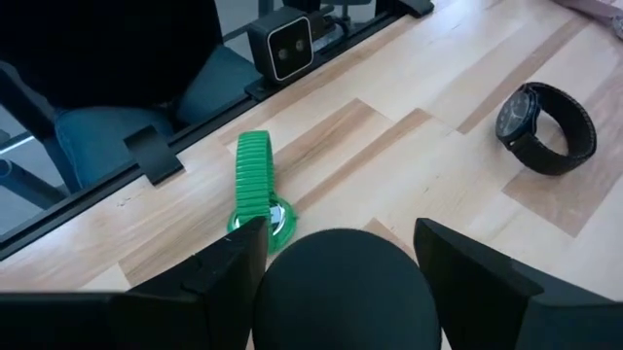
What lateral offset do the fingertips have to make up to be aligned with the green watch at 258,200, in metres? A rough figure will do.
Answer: left 0.04 metres
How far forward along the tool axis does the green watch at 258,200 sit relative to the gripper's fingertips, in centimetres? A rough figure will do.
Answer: 7 centimetres
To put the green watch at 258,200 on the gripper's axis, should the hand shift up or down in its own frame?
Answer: down
